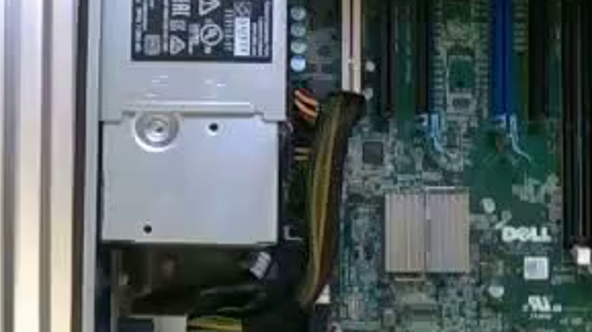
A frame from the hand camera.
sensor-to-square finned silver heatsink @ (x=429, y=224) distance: 41.8 centimetres
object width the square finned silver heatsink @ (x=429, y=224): 4.3 centimetres
